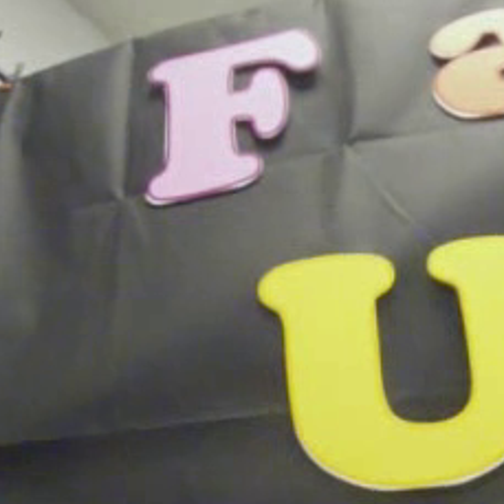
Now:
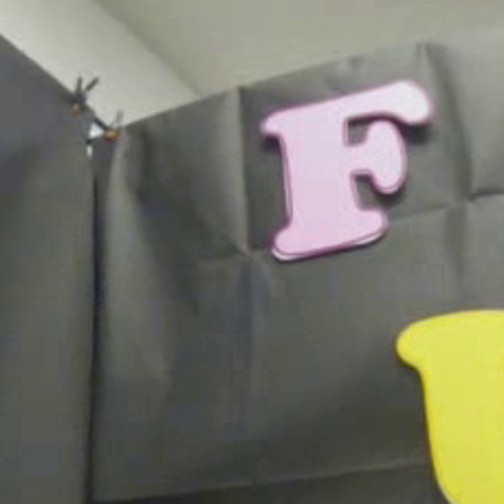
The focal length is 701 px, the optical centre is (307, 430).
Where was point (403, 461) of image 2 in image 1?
[262, 410]
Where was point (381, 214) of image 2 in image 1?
[258, 159]
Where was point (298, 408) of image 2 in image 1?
[157, 357]
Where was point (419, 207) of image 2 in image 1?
[297, 152]
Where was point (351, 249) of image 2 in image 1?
[224, 194]
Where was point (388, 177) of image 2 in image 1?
[269, 122]
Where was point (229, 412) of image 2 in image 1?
[91, 361]
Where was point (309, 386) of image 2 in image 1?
[171, 332]
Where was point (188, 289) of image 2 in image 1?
[62, 237]
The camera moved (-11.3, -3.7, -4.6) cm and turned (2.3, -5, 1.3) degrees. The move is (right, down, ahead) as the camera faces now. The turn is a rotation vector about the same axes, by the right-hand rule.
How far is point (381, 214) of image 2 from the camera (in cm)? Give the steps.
Match in image 1: (258, 159)
Lens distortion: too large to triangulate
Depth by eye ≈ 106.4 cm
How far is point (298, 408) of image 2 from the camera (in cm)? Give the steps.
Match in image 1: (157, 357)
Lens distortion: too large to triangulate
Depth by eye ≈ 103.3 cm
